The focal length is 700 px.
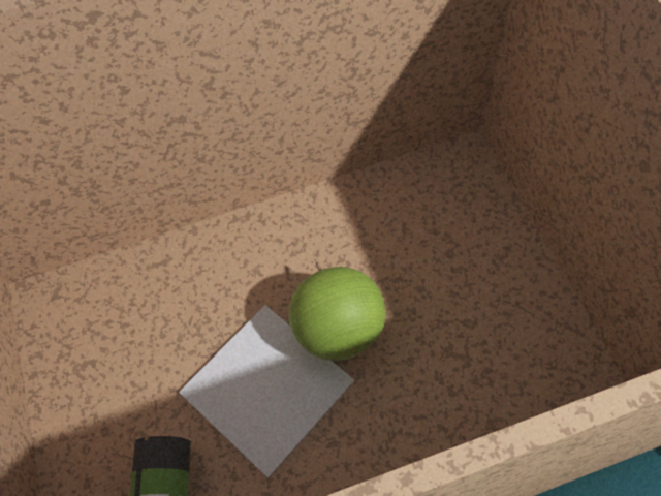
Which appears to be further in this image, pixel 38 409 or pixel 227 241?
pixel 227 241

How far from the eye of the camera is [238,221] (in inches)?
19.98

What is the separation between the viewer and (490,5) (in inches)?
16.46

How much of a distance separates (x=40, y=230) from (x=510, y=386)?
1.041ft

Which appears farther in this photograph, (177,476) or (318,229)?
(318,229)

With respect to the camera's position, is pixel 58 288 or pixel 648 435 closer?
pixel 648 435

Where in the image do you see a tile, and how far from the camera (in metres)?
(265,391), 0.444 metres

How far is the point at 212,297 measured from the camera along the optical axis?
481 mm

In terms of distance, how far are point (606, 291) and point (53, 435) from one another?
1.164ft

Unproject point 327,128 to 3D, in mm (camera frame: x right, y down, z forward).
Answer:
(-2, -79, 467)

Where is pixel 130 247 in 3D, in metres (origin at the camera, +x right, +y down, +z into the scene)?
(-0.143, 0.000, 0.502)

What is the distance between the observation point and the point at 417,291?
0.475 metres

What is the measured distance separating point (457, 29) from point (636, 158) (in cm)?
14.0

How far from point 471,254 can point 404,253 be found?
0.046 m

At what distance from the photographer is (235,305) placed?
47.7 cm

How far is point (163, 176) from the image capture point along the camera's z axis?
0.450m

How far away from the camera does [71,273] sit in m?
0.495

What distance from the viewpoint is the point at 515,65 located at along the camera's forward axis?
1.451 feet
